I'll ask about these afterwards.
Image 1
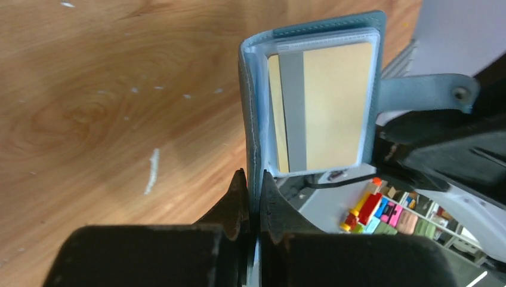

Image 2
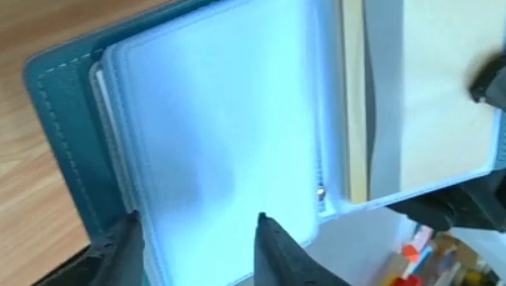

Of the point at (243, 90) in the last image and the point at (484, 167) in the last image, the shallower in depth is the point at (243, 90) in the last image.
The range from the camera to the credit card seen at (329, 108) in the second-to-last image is 140 mm.
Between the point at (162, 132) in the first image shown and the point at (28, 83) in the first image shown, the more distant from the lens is the point at (162, 132) in the first image shown.
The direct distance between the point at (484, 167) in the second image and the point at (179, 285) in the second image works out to 121 mm.
